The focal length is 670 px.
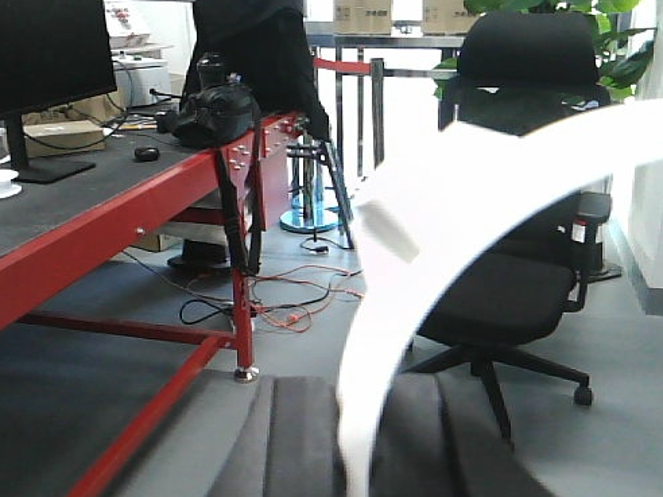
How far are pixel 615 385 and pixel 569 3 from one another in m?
1.330

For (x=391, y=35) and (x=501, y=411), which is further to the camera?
(x=391, y=35)

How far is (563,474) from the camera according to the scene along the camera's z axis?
1655mm

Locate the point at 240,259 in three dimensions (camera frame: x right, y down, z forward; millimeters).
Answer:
(-257, 30, 1900)

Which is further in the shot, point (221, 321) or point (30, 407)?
point (221, 321)

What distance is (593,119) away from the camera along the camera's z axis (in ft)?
0.315

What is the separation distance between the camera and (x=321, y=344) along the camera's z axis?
7.430 feet

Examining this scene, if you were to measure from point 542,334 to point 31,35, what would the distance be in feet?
4.574

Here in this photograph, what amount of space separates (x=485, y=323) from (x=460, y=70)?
32.65 inches

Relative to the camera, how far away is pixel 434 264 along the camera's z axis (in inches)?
3.58

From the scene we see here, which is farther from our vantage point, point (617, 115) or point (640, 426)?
point (640, 426)

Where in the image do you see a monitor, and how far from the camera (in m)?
(18, 37), 1.525 m

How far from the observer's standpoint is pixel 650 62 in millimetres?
2411

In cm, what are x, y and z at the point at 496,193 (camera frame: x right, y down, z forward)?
(2.3, -0.8, 9.1)

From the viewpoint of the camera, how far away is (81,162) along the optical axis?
1602mm

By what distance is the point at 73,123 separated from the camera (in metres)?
1.834

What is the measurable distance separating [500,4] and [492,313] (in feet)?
4.276

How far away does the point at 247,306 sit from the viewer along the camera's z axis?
2.039 metres
